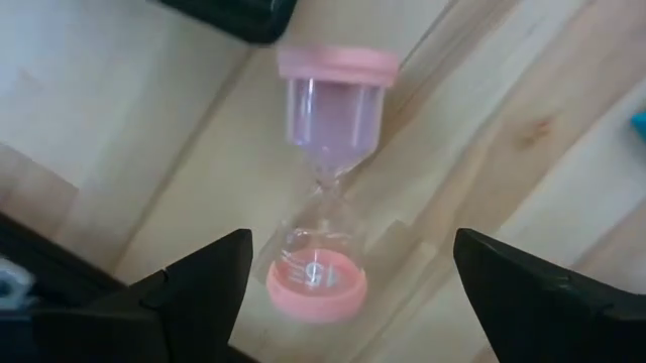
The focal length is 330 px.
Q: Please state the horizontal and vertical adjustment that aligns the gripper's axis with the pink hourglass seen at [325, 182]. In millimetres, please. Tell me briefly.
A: The offset is 10mm to the left and 5mm up.
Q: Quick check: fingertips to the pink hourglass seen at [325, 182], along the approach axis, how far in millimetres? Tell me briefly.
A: About 46mm along the axis.
